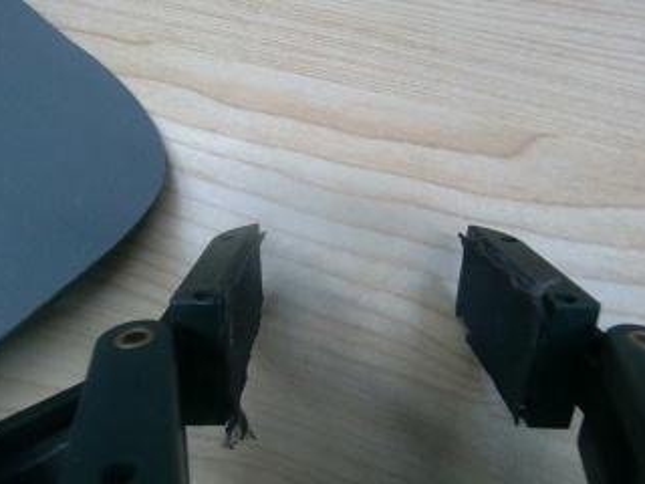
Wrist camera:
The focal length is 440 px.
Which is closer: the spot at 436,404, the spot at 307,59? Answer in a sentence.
Between the spot at 436,404 and the spot at 307,59, the one more in the foreground is the spot at 436,404.

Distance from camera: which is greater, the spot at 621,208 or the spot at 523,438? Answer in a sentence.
Of the spot at 621,208 and the spot at 523,438, the camera is farther from the spot at 621,208.

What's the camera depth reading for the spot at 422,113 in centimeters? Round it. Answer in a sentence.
Seen from the camera, the spot at 422,113 lies at a depth of 14 cm.

